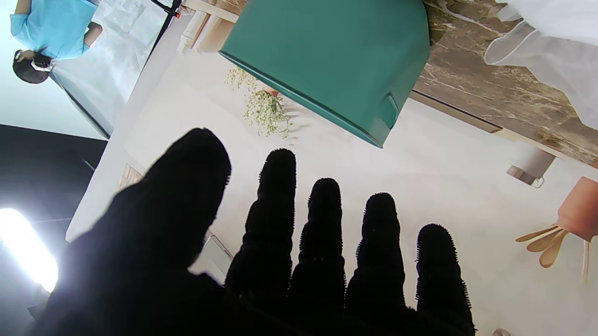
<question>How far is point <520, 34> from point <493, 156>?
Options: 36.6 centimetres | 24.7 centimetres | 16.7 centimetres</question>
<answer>36.6 centimetres</answer>
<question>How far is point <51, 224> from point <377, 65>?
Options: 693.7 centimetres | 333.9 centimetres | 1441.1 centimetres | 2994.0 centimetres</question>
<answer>333.9 centimetres</answer>
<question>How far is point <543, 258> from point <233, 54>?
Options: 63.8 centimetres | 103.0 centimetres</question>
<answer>63.8 centimetres</answer>
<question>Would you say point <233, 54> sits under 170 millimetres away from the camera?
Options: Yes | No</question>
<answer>No</answer>
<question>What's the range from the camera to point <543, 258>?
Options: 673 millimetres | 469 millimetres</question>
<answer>469 millimetres</answer>
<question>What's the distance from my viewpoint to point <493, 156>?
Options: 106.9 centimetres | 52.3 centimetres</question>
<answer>52.3 centimetres</answer>
